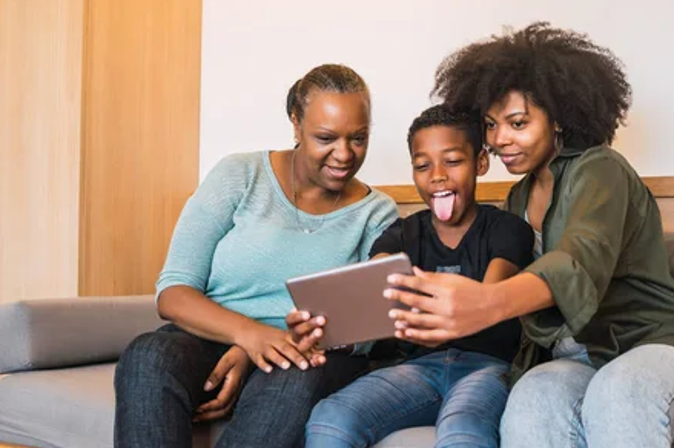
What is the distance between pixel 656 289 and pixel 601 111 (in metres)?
0.35

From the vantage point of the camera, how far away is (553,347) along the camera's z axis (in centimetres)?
135

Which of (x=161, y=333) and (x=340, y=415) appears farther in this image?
(x=161, y=333)

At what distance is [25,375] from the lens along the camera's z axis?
62.1 inches

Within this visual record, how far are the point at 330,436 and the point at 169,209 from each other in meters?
1.35

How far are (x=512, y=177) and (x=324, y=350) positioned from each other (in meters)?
0.85

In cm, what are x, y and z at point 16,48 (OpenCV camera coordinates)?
(-87, -48, 218)

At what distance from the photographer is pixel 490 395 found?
1.19 metres

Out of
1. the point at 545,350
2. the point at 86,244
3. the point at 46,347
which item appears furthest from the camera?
the point at 86,244

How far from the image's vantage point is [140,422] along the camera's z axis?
1207 mm

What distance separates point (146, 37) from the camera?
2.29 meters

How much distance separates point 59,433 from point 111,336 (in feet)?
0.97

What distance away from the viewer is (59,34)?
211 centimetres

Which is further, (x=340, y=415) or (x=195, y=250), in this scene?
(x=195, y=250)

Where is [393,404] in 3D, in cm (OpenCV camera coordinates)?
(9, 28, 122)

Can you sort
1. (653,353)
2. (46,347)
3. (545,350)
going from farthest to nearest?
(46,347) → (545,350) → (653,353)

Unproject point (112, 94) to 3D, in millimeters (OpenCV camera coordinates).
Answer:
(-609, -352, 2177)

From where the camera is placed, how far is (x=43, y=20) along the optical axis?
2.14 metres

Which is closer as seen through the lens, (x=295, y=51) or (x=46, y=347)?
(x=46, y=347)

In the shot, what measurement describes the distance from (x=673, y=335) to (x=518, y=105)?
476 millimetres

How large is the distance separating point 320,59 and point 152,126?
1.71ft

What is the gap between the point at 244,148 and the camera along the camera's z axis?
2399 mm

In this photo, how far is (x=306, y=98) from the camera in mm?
1569
